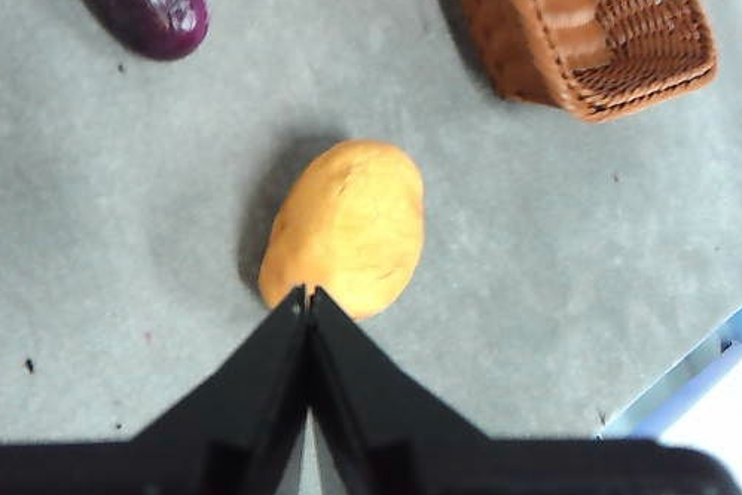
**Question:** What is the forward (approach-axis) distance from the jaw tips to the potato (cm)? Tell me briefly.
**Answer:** Around 12.2 cm forward.

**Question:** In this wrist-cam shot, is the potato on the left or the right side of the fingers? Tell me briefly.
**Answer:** Pretty sure it's right.

